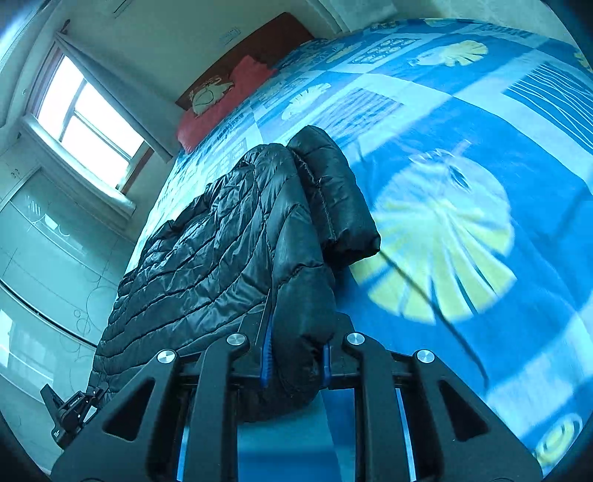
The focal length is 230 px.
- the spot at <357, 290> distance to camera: 14.9cm
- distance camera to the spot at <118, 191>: 177.7cm
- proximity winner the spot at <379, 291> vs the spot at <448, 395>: the spot at <448, 395>
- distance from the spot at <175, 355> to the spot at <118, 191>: 254.9cm
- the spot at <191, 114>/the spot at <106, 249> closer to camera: the spot at <191, 114>
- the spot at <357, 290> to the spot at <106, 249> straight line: 269.5cm
